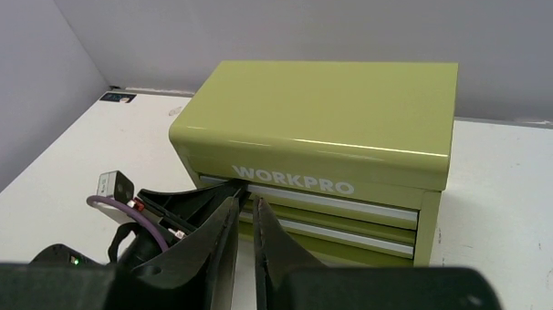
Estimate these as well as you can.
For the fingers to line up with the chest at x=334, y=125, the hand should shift 2.9 in to the right.
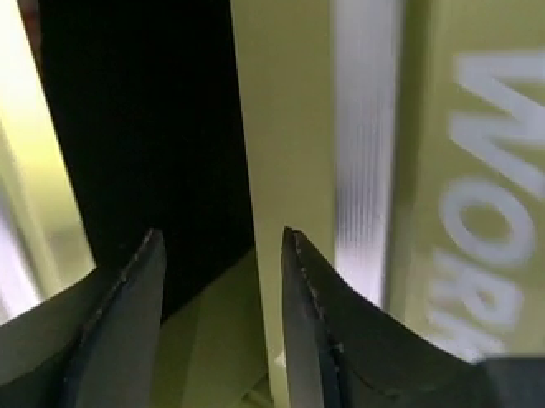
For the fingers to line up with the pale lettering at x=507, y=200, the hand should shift 2.0 in to the right.
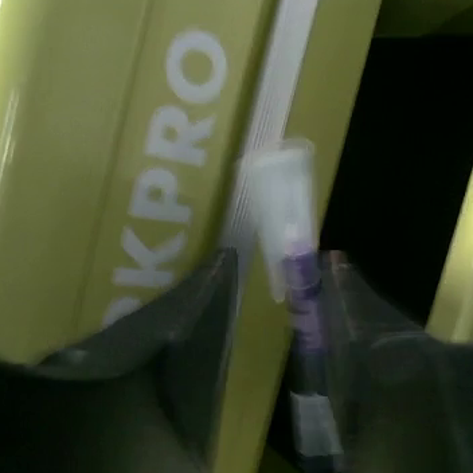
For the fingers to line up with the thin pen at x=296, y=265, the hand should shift 0.2 in to the right.
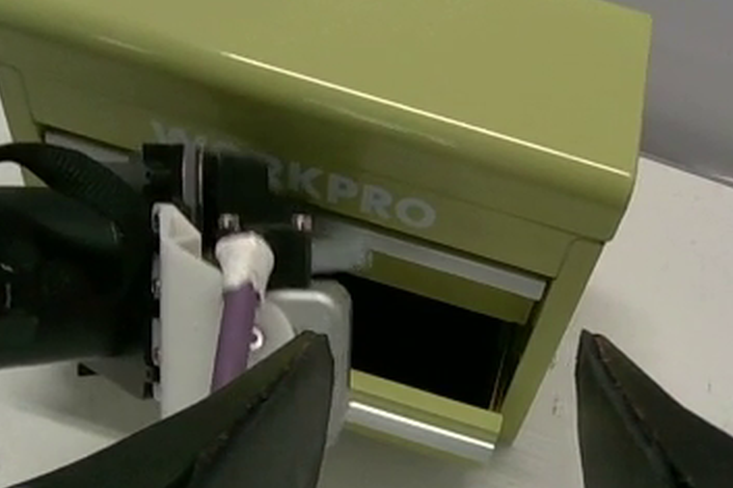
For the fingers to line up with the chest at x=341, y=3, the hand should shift 2.4 in to the left.
